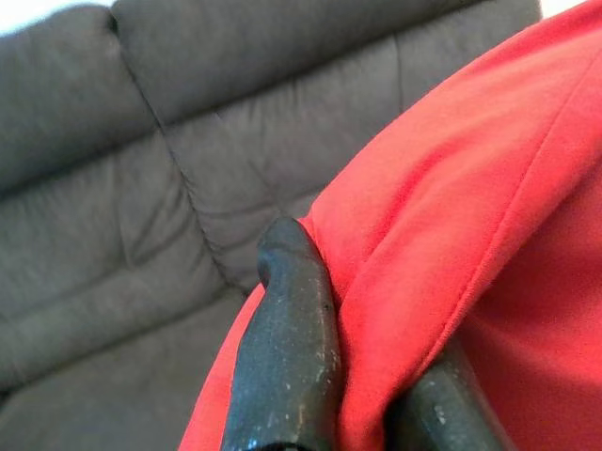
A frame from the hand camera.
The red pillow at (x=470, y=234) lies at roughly 57 mm from the camera.
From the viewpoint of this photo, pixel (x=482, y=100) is 81 mm away.
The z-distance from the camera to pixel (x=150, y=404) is 521 mm.
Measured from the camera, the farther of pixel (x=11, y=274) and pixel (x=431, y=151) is pixel (x=11, y=274).
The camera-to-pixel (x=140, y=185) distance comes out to 629 mm.
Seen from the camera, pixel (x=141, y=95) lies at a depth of 588 mm.
